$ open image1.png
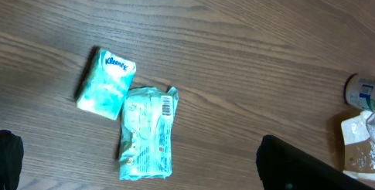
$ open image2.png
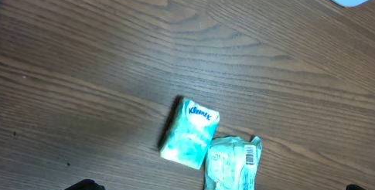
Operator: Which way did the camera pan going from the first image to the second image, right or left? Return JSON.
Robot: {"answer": "left"}
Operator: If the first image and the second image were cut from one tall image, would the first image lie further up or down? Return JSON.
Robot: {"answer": "down"}
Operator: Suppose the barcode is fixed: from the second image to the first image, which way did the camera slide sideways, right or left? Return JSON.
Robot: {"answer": "right"}
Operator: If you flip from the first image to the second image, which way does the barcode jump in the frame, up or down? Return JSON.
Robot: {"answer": "down"}
